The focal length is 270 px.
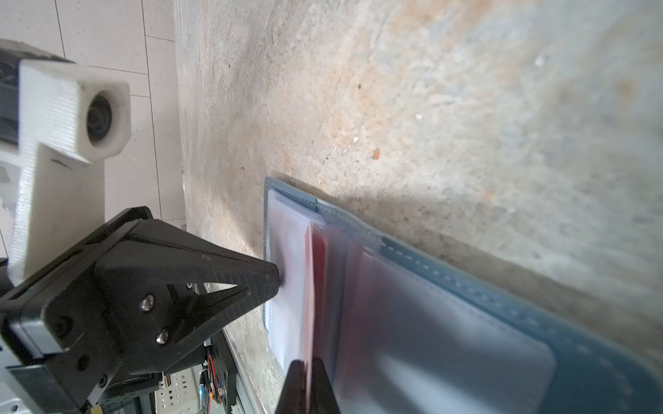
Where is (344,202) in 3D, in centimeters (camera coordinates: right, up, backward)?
(0.4, 0.1, -11.4)

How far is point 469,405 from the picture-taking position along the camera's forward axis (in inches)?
2.81

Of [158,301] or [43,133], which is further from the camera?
[158,301]

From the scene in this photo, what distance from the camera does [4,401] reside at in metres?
0.203

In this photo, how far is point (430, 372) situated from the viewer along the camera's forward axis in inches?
3.15

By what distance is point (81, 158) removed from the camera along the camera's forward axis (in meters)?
0.094

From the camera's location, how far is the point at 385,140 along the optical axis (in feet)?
0.310

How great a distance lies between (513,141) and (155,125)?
1.992 feet

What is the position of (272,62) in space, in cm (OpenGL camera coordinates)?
(-3.6, 7.8, -15.8)

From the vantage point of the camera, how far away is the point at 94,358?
10.4 cm

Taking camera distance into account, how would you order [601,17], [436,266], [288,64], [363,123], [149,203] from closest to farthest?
[601,17] < [436,266] < [363,123] < [288,64] < [149,203]

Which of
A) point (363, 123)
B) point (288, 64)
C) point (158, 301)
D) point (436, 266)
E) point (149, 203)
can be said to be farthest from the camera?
point (149, 203)

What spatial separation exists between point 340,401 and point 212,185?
0.261 metres

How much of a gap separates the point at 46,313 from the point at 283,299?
10.0 cm

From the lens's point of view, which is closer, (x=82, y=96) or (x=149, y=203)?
(x=82, y=96)

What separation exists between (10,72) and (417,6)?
0.433ft

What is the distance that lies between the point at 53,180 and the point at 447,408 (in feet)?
0.528

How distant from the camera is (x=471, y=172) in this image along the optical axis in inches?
2.88

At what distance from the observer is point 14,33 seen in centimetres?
37.7

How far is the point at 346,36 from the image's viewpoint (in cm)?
10.7

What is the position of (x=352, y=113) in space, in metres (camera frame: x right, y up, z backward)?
(0.007, 0.033, -0.107)

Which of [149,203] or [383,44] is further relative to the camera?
[149,203]
